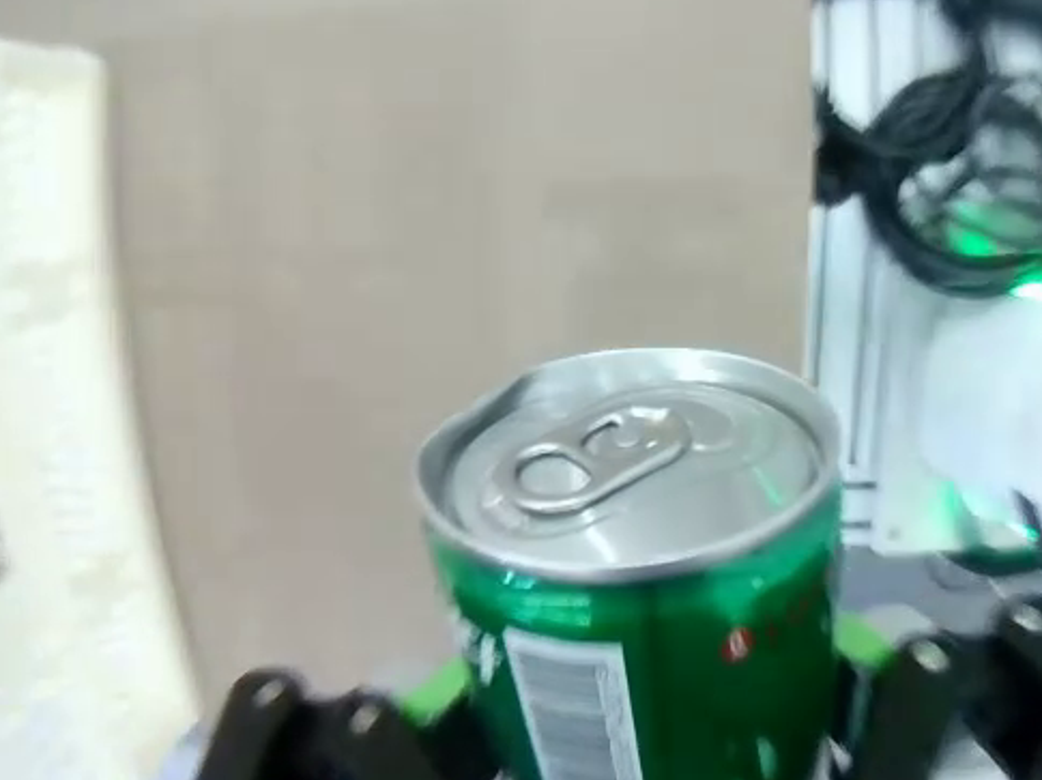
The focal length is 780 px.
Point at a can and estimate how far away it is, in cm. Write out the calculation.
Pixel: (632, 506)
Endpoints: (447, 589), (832, 589)
Size in pixels = 832 - 447 = 385 px
Physical size ≈ 5.1 cm
Distance from the camera = focal length * physical size / size in pixels = 780 * 5.1 / 385 = 10.3 cm
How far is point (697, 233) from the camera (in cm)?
33.4
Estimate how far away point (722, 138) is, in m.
0.324
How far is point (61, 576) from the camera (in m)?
0.273
